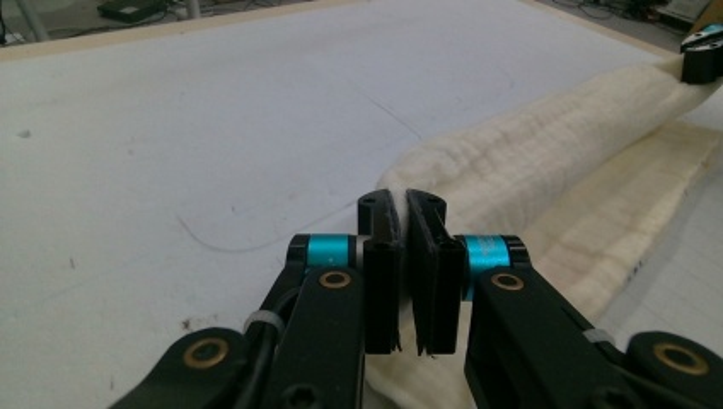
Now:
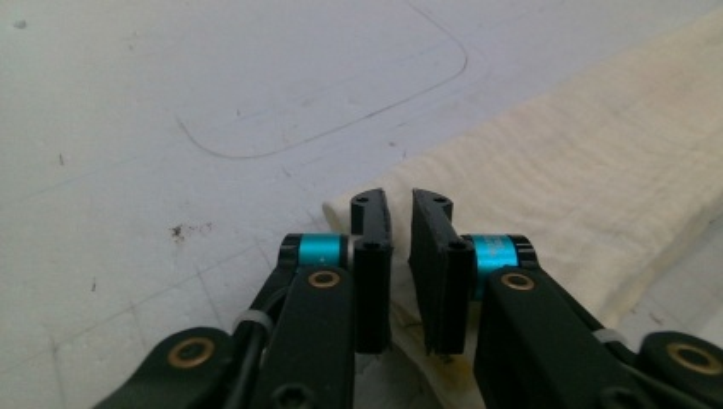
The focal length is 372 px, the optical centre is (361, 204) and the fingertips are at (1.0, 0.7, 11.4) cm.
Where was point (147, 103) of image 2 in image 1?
[149, 203]
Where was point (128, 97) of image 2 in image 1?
[131, 200]
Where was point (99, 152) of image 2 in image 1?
[108, 253]
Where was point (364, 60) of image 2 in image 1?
[339, 154]
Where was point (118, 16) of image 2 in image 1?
[116, 122]
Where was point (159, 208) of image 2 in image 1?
[168, 304]
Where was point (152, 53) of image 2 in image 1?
[150, 156]
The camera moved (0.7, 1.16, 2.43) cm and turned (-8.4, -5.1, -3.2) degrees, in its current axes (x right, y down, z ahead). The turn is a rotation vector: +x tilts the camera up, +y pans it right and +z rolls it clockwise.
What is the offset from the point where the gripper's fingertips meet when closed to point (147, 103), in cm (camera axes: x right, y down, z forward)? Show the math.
Match in image 1: (149, 203)
Lens distortion: small
Without the rotation = (149, 203) rotated by (8.4, 5.1, 3.2) degrees = (190, 139)
Disparity in x = 190 − 147 = 43 px
Pixels from centre = 190 − 361 = -171 px
Depth = (focal length × move right − pixels from centre × move ahead) / disparity = (372 × 0.7 − (-171) × 2.43) / 43 = (260.4 − (-415.53)) / 43 = 675.93 / 43 = 15.7 cm
Right of the camera ≈ -9.2 cm
Down from the camera ≈ -4.3 cm
From the fingertips = (right, down, depth) − fingertips = (-9.2, -4.3, 15.7) − (1.0, 0.7, 11.4) = (-10.2, -5.0, 4.3) cm
Between the fingers? no
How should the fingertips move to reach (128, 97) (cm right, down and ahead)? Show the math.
Match in image 1: (131, 200)
Lens distortion: small
Without the rotation = (131, 200) rotated by (8.4, 5.1, 3.2) degrees = (174, 135)
Disparity in x = 174 − 128 = 46 px
Pixels from centre = 174 − 361 = -187 px
Depth = (focal length × move right − pixels from centre × move ahead) / disparity = (372 × 0.7 − (-187) × 2.43) / 46 = (260.4 − (-454.41)) / 46 = 714.81 / 46 = 15.5 cm
Right of the camera = (x − centre x) × depth / focal length = (128 − 361) × 15.5 / 372 = -9.7 cm
Down from the camera = (y − centre y) × depth / focal length = (97 − 204) × 15.5 / 372 = -4.5 cm
From the fingertips = (right, down, depth) − fingertips = (-9.7, -4.5, 15.5) − (1.0, 0.7, 11.4) = (-10.7, -5.2, 4.1) cm
Between the fingers? no
